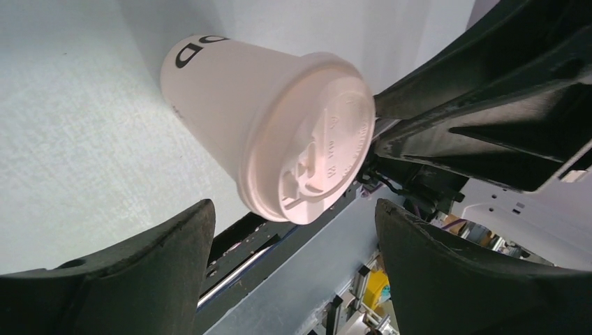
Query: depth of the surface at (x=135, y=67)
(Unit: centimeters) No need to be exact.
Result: 18 centimeters
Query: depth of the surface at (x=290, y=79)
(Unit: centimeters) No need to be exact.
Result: 13 centimeters
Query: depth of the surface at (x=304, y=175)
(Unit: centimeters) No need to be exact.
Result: 14 centimeters
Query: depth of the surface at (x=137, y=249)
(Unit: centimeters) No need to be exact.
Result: 8 centimeters
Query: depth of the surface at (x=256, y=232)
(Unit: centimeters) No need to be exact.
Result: 37 centimeters
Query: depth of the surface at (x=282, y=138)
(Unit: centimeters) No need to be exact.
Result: 12 centimeters
